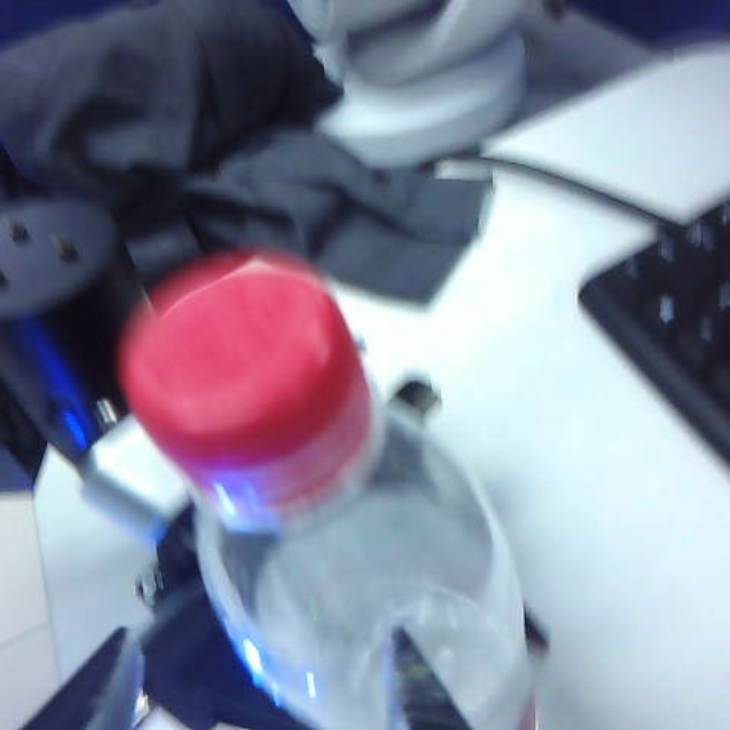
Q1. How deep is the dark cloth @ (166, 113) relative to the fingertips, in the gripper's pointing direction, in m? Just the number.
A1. 0.397

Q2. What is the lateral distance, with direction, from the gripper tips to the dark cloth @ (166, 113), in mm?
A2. 101 to the left

